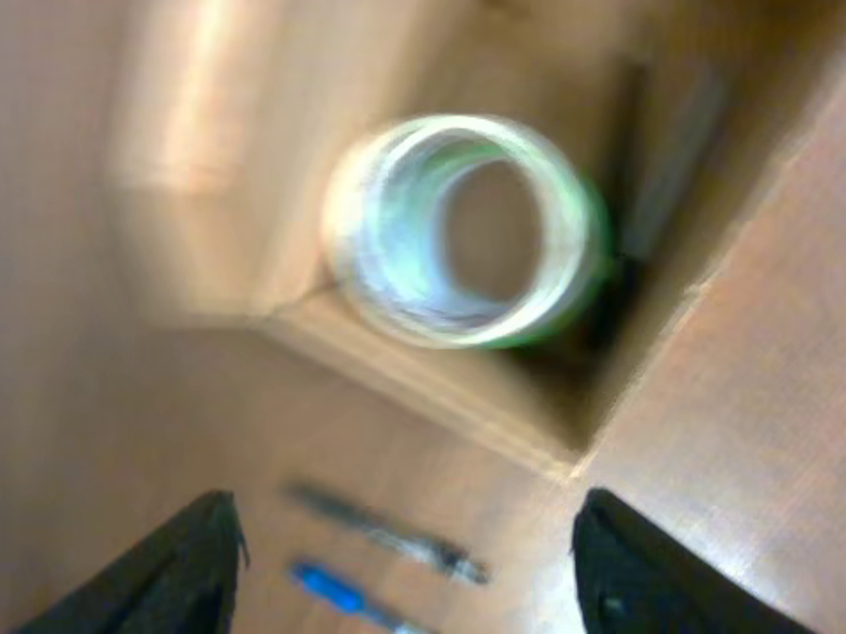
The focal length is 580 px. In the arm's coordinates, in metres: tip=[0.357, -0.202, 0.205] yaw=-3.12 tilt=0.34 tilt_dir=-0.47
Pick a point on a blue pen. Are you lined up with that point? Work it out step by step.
Blue pen: pixel (316, 577)
Spot straight below the gripper: (546, 264)
Gap right in the picture ≈ -0.139 m
Gap up in the picture ≈ -0.230 m
Picture right, in the arm's axes = (cos(yaw), sin(yaw)) = (cos(-3.12), sin(-3.12)) = (-1.000, -0.022)
Picture up, in the arm's axes = (-sin(yaw), cos(yaw)) = (0.022, -1.000)
Move = gap right × picture right + gap up × picture up = -0.139 × (-1.000, -0.022) + (-0.230) × (0.022, -1.000) = (0.134, 0.233) m
Target = tip + move = (0.357, -0.202) + (0.134, 0.233) = (0.491, 0.031) m
Length of the move = √(0.134² + 0.233²) = 0.269 m
Lined up (within 0.02 m)? 0.269 ≥ 0.02, so no
